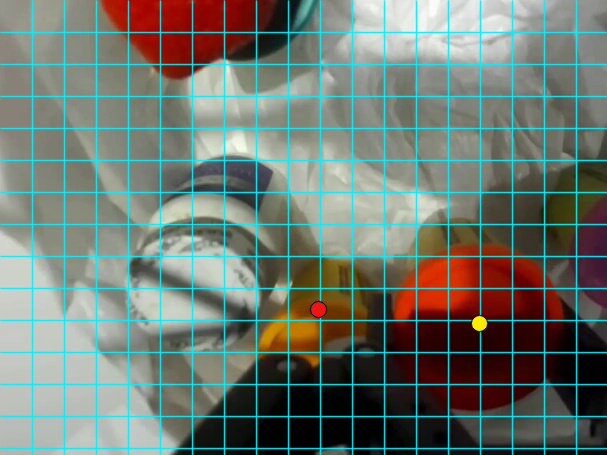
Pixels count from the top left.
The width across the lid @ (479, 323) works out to 5 cm.
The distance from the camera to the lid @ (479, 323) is 15 cm.
